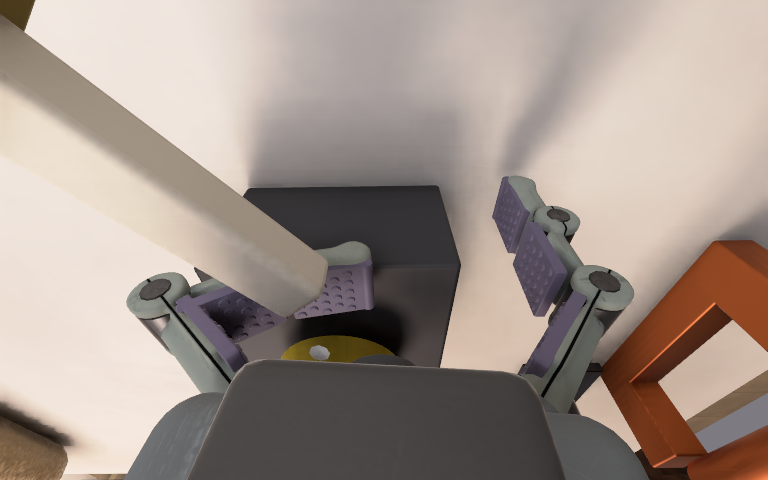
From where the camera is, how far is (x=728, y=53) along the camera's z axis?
0.119 m

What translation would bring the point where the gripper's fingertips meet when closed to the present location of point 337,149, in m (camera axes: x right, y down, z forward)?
(-0.029, -0.026, 0.005)

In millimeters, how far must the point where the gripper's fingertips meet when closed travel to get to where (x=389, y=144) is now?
29

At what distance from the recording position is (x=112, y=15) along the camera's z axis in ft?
0.364

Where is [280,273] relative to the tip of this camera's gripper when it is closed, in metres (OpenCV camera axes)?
(-0.028, 0.024, -0.078)

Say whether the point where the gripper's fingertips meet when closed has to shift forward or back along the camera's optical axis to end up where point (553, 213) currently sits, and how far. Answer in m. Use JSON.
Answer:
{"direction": "back", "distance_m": 0.030}

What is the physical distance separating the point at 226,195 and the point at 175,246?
1.3cm

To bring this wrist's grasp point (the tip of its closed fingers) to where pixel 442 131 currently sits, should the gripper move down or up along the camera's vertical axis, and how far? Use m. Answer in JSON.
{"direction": "up", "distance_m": 0.033}

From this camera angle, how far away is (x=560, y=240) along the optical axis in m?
0.101

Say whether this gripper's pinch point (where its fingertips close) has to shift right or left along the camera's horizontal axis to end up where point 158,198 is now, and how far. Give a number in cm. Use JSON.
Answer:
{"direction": "left", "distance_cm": 4.4}

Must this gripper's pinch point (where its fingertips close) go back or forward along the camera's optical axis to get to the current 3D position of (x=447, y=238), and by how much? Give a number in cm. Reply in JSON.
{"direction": "back", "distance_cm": 1.8}

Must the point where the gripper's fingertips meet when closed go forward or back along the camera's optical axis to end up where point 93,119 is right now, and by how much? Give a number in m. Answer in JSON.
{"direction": "back", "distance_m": 0.094}

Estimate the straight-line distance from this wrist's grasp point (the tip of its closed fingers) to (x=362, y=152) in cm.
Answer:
3.1

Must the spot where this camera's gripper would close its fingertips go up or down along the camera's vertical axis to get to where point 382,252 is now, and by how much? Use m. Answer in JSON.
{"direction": "down", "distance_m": 0.022}

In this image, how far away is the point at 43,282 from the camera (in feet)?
0.663

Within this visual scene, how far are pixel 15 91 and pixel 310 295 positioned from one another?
0.052 m

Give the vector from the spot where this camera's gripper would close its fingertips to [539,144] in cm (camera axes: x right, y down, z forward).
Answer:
(6.7, -2.8, 0.4)

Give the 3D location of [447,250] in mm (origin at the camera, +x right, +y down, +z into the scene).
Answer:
(24, 4, 116)

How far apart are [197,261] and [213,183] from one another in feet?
0.051

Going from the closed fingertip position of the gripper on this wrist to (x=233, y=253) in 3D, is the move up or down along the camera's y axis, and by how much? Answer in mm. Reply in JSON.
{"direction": "down", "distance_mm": 20}
